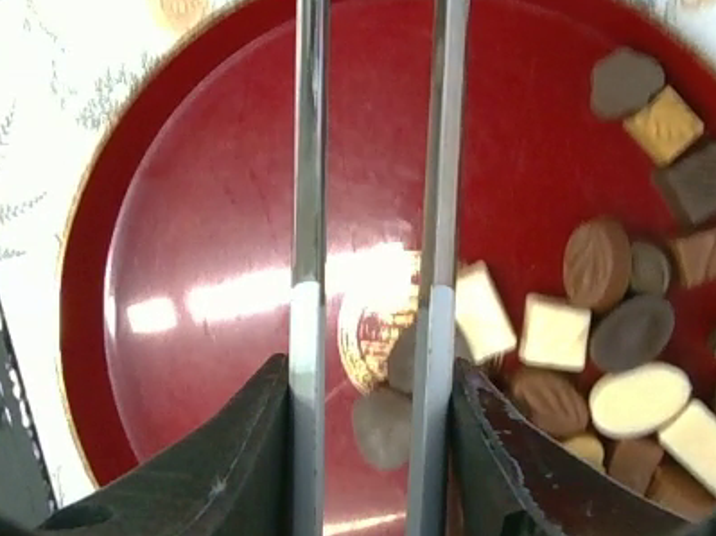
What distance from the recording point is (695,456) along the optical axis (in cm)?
30.1

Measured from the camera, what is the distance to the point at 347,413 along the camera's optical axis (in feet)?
1.098

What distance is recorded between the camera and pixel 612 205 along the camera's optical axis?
310 millimetres

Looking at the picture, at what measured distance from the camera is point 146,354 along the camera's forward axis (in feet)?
1.129

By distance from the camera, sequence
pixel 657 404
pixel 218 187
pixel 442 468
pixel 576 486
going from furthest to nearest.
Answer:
pixel 218 187 > pixel 657 404 > pixel 442 468 > pixel 576 486

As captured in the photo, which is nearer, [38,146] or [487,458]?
[487,458]

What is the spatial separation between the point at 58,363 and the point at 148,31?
145 mm

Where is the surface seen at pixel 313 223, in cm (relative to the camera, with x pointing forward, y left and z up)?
(12.9, 0.7, 0.7)

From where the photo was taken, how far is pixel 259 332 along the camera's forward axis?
1.103ft

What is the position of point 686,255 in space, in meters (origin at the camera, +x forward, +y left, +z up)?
(0.294, -0.126, 0.005)

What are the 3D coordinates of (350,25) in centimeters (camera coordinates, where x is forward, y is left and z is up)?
(31.5, 0.3, 9.8)

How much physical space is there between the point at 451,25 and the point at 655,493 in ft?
0.780

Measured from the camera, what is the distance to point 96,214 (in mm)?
326

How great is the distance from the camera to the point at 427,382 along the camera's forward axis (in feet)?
0.398

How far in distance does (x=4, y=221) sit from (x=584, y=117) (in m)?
0.255

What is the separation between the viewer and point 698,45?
0.993 ft

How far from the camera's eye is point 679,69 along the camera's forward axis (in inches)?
11.27

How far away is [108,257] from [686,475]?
257 millimetres

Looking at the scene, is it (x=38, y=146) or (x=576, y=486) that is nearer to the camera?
(x=576, y=486)

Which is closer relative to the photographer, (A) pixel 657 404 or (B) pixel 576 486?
(B) pixel 576 486

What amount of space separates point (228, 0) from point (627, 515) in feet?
0.975

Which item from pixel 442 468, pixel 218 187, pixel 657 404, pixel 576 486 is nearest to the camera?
pixel 576 486
